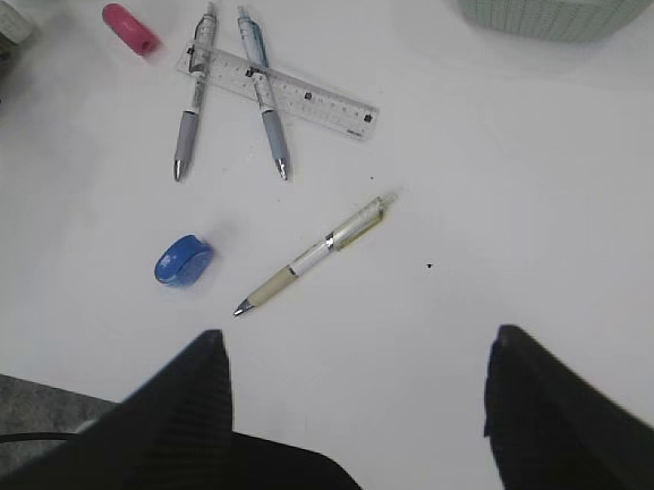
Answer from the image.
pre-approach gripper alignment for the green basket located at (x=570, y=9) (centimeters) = right: 14.2 and up: 5.1
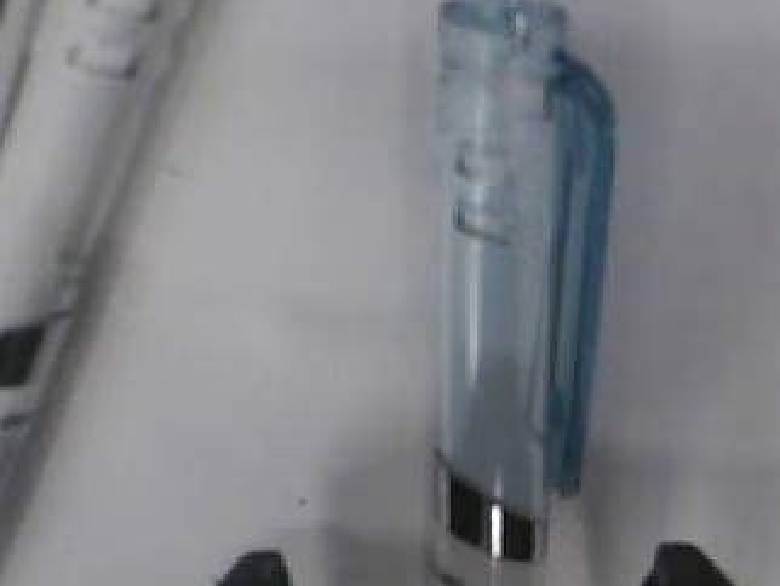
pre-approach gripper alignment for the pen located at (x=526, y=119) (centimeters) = right: 0.6 and up: 4.8
